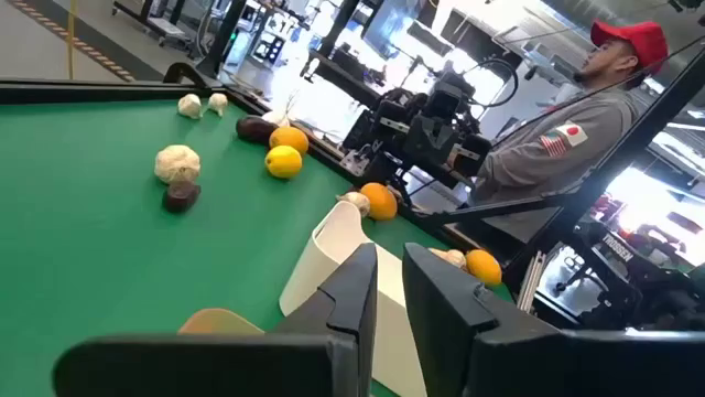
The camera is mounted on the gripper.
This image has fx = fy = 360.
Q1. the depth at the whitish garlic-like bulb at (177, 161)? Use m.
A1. The camera is 0.373 m from the whitish garlic-like bulb at (177, 161).

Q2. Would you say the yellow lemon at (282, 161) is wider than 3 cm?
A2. yes

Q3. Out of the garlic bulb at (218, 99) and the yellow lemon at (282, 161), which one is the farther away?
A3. The garlic bulb is the more distant one.

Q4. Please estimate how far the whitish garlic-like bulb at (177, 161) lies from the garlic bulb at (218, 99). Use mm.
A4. ~301 mm

